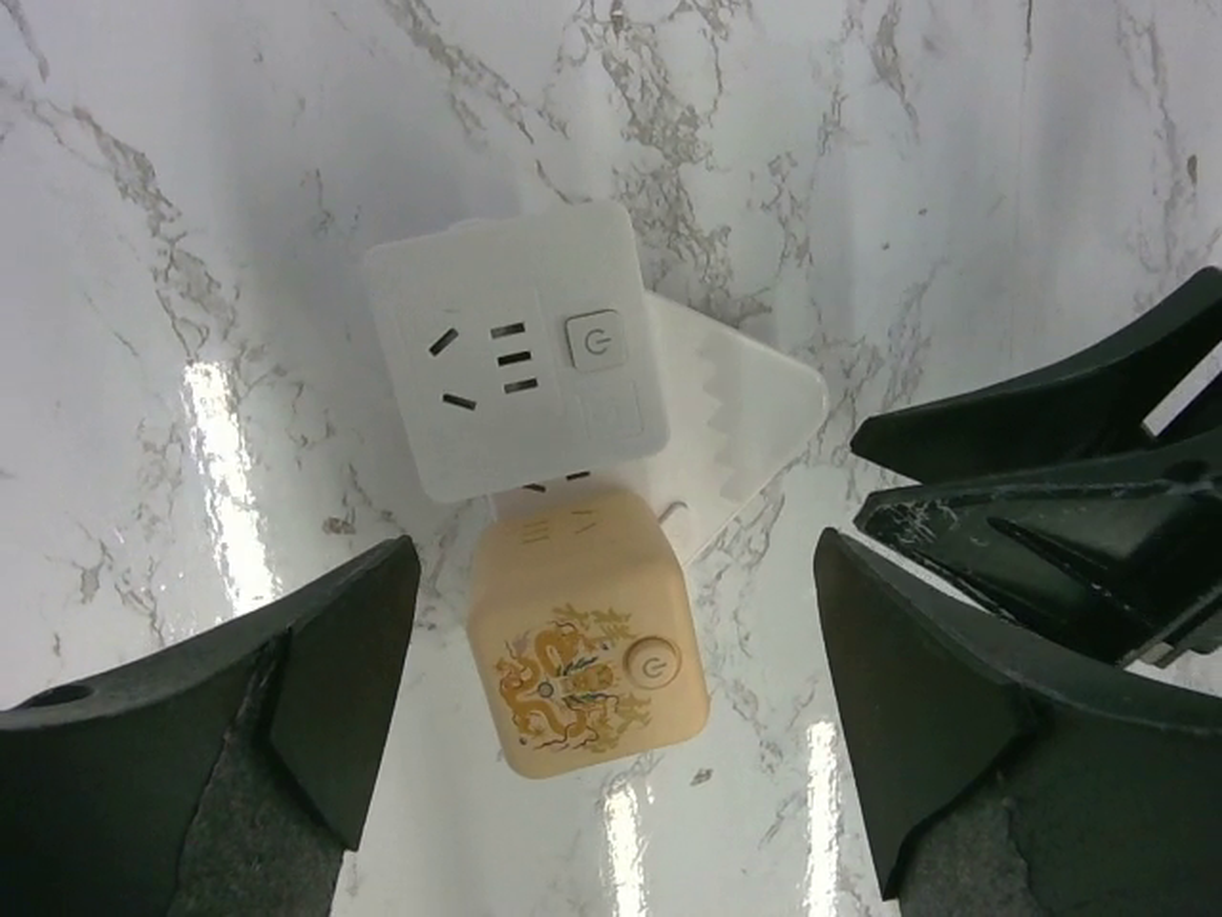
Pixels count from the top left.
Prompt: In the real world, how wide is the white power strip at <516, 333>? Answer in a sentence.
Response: The span of the white power strip at <516, 333> from edge to edge is 5.8 cm.

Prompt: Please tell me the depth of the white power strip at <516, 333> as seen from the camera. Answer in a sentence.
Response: From where the picture was taken, the white power strip at <516, 333> is about 16.6 cm away.

